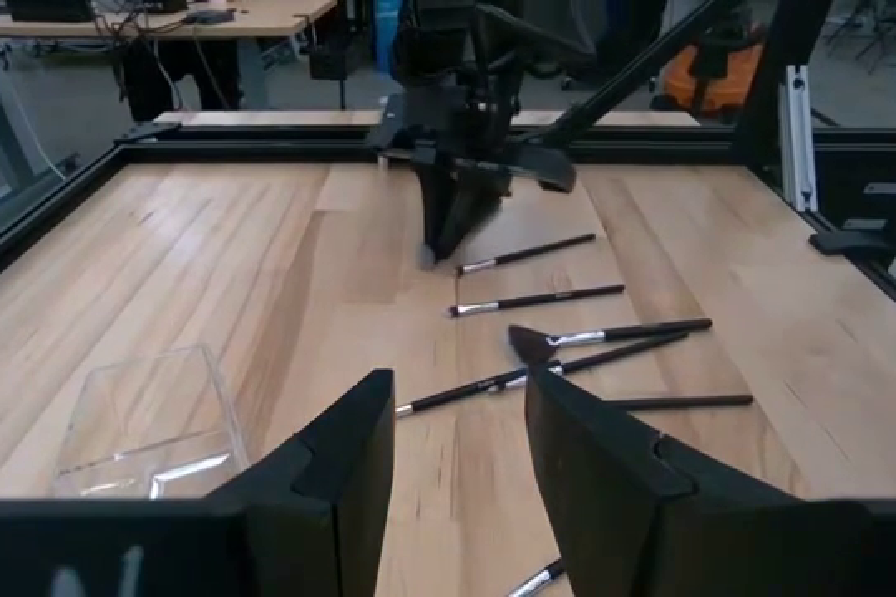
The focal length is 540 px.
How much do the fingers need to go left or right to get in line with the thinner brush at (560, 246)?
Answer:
right: 12 centimeters
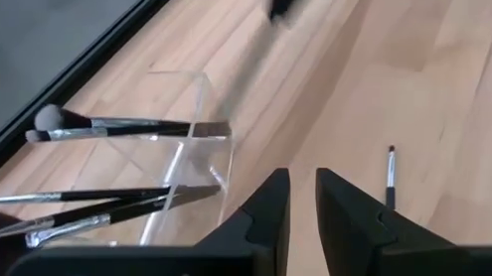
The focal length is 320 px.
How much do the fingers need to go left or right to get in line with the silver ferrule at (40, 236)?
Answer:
left: 13 centimeters
